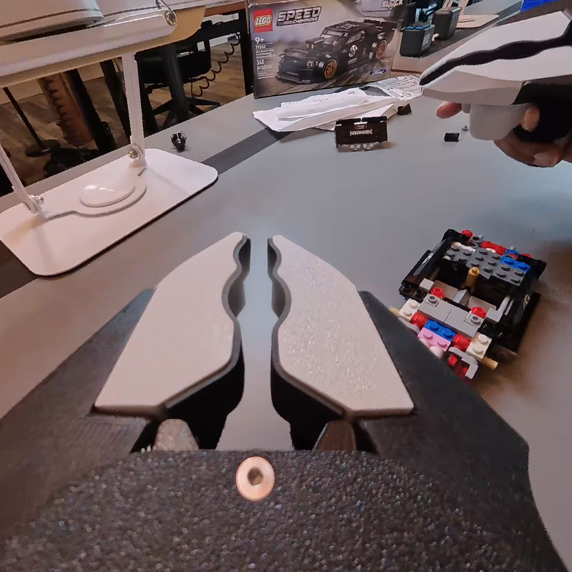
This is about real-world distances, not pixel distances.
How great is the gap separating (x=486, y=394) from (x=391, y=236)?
0.470 ft

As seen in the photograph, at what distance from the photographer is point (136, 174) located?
1.217 feet

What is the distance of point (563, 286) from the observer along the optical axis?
0.805 ft

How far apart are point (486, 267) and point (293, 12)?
50.7 centimetres

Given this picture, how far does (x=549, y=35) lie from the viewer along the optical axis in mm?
204

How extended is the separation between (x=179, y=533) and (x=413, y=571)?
31 millimetres

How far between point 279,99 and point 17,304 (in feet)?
1.720

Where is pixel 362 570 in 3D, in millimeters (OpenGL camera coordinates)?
(9, -36, -45)

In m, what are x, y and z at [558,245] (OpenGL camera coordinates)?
(0.218, 0.037, -0.274)

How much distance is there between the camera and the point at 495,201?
1.042ft

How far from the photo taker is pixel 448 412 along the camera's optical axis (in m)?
0.068

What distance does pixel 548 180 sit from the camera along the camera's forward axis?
33.9cm

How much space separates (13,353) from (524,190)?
46.9cm

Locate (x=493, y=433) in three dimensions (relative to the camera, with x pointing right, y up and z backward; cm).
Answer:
(3.8, -2.7, -6.6)

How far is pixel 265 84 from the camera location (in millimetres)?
549

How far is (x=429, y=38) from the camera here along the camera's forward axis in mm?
692

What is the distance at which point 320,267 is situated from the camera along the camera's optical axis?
0.348 feet

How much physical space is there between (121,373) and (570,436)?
0.715ft
